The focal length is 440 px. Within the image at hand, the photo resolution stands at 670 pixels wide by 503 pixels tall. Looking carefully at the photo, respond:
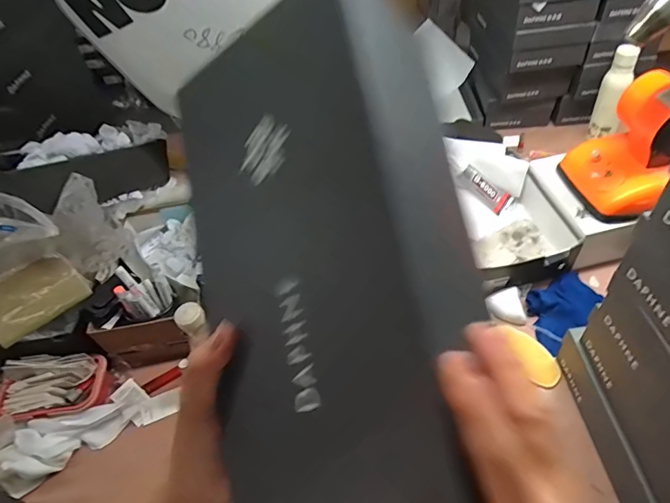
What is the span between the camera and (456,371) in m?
0.185

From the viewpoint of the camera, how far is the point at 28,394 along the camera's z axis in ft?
2.478

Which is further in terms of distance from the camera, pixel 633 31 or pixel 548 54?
pixel 548 54

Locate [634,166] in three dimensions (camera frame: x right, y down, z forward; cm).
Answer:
(53.5, -15.2, 73.9)

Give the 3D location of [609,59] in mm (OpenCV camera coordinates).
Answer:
(637, -443, 965)

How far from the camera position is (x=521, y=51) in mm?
959

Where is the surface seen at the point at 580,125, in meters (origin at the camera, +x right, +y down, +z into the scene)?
(0.645, -0.330, 1.100)

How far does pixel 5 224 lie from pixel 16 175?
0.278 ft

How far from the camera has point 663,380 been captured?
0.529 metres

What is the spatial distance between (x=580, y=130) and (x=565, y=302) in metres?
0.581

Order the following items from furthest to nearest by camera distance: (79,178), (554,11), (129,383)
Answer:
(554,11)
(129,383)
(79,178)

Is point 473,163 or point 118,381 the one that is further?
point 473,163

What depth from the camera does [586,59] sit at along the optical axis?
977mm

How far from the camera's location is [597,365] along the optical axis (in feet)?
1.976

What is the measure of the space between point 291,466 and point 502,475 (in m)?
0.290

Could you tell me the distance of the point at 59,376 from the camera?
759 mm

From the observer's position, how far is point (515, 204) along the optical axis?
96.6 centimetres

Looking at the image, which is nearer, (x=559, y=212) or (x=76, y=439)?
(x=76, y=439)

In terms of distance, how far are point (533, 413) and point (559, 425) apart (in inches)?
22.66

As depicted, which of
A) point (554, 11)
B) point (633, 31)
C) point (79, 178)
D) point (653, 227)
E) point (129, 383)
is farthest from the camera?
point (554, 11)

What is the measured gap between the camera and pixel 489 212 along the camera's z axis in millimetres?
956

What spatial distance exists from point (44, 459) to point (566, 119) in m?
1.295

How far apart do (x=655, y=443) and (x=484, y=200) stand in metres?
0.558
